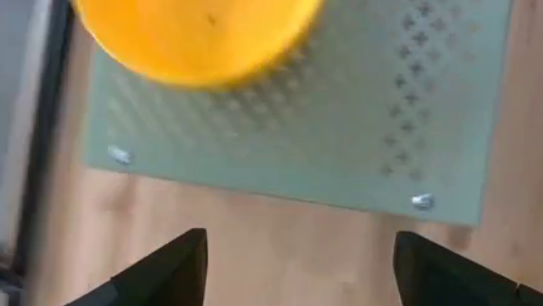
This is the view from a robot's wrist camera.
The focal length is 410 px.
Taking 20 in as the threshold, is the stand at 370,116 beyond it from the camera?
Nope.
Say the depth of the yellow bowl at 196,9. (Unit: inches) Digits only.
8.5
hey which is further back, the surface at 34,103 or the surface at 291,146
surface at 34,103
What's farther from the viewpoint: the surface at 356,75 or the surface at 240,292?
surface at 240,292
How far from the camera would you say the surface at 104,113 is? (Unit: inches) Digits only.
9.8
Distance of the yellow bowl at 196,9 relative to the stand at 370,116? (Unit: inches) Digits only.
4.3
How far is the surface at 110,77 from where the picture was taken? (Unit: inches) Digits only.
9.9
Is the surface at 485,275 out past 1.6 in from the camera?
Yep.
